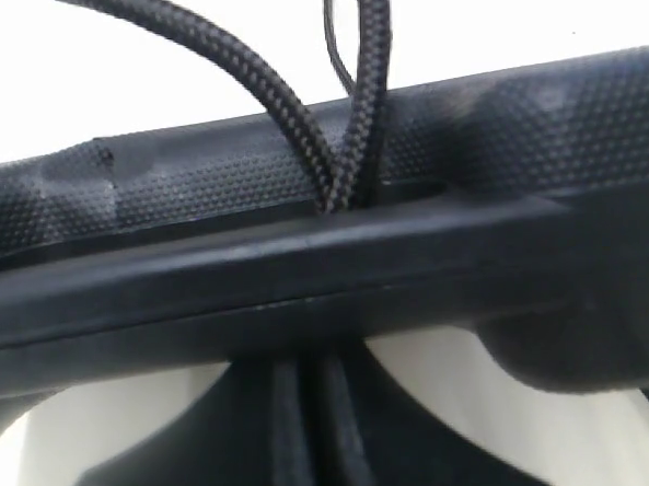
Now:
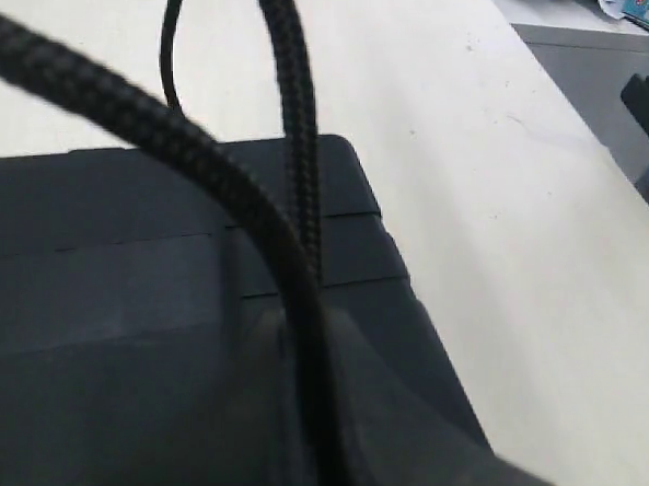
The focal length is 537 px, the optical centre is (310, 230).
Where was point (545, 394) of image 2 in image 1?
out of view
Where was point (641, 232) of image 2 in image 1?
out of view
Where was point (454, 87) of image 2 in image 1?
out of view
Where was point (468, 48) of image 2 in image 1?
out of view
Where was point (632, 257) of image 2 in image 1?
out of view
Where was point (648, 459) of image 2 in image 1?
out of view
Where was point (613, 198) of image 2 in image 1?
out of view
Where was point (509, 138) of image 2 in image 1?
out of view
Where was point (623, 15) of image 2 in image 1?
out of view
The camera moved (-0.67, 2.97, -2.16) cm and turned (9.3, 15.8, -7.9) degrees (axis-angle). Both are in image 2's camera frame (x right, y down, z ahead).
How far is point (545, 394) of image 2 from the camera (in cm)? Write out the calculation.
Match in image 1: out of view, so can't triangulate
Depth ≈ 27.8 cm
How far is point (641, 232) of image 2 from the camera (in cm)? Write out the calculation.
Match in image 1: out of view, so can't triangulate
Depth ≈ 36.6 cm
